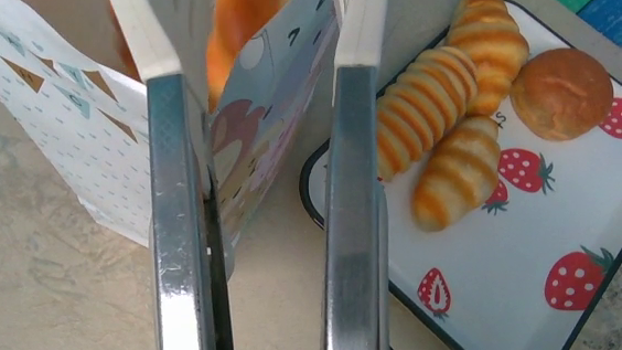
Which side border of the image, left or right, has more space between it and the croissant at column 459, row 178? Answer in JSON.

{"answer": "left"}

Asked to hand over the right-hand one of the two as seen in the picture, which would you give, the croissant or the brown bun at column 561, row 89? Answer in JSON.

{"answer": "the brown bun"}

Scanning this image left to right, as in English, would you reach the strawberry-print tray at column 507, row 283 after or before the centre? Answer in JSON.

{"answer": "after"}

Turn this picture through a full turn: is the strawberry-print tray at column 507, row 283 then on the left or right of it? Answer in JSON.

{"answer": "right"}

